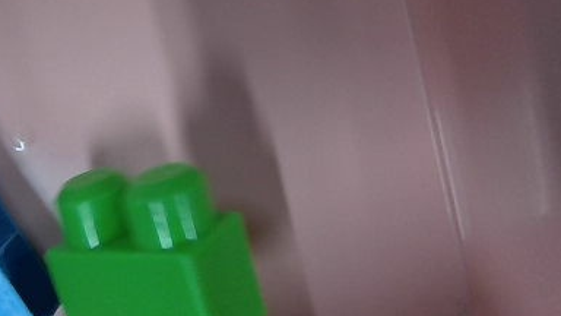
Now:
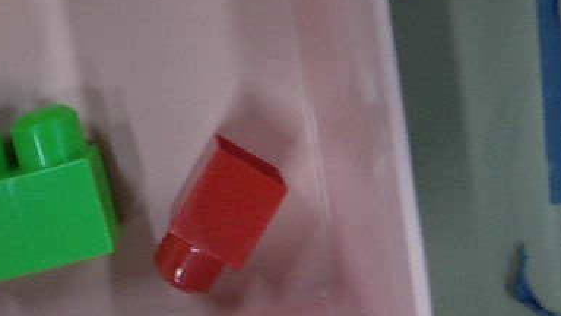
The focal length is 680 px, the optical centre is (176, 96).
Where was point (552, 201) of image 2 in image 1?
out of view
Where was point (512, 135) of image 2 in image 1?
out of view
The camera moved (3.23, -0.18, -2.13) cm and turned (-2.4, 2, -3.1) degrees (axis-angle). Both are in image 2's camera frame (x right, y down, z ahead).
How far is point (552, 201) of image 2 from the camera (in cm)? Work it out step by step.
In image 1: out of view, so can't triangulate
Depth by eye ≈ 28.5 cm
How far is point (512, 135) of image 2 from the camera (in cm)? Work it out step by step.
In image 1: out of view, so can't triangulate
Depth by eye ≈ 28.2 cm
